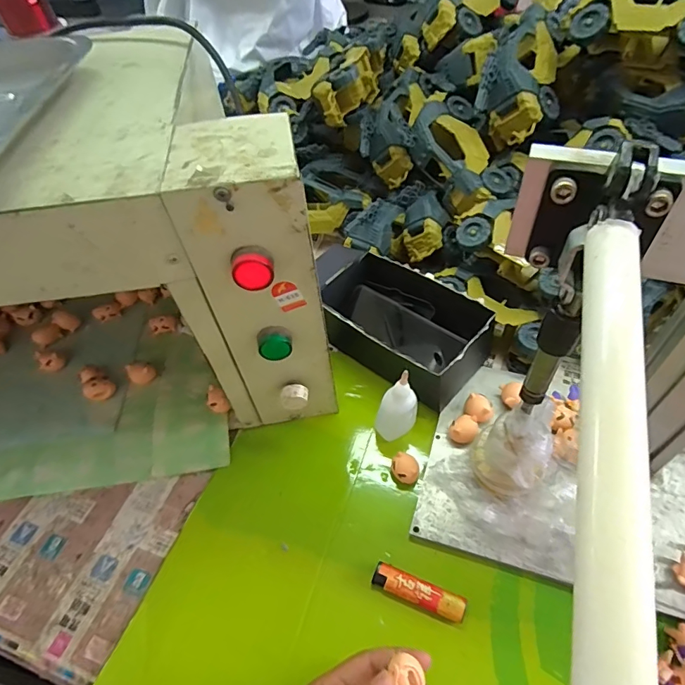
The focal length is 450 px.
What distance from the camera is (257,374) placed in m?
0.411

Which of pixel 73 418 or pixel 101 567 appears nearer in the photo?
pixel 101 567

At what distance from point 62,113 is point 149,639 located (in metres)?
0.418

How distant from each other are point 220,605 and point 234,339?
0.230 metres

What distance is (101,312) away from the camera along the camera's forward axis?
1.916ft

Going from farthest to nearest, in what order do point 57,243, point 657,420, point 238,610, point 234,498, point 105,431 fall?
point 105,431 → point 234,498 → point 238,610 → point 657,420 → point 57,243

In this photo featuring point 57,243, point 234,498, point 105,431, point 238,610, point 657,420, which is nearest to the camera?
point 57,243

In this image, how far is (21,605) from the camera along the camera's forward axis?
39.9 cm

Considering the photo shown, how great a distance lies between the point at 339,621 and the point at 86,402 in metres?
0.352

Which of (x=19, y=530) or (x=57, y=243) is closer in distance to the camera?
(x=57, y=243)

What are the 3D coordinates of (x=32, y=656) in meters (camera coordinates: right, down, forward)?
(-0.260, 0.264, 0.373)

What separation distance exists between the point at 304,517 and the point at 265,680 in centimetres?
13.0

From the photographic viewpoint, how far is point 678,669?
314 mm

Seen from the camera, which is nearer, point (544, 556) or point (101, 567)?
point (544, 556)

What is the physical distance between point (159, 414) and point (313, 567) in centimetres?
23.1

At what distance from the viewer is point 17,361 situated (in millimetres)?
566

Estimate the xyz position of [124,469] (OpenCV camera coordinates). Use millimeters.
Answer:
(-224, 131, 465)

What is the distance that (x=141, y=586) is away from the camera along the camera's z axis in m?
0.400

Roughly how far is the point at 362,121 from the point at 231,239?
39.2 centimetres

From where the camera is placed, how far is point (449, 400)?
1.547 ft

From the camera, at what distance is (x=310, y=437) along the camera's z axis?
0.475 metres

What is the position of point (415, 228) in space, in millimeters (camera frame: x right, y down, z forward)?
(93, -143, 575)

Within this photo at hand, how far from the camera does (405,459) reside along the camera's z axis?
43.1cm
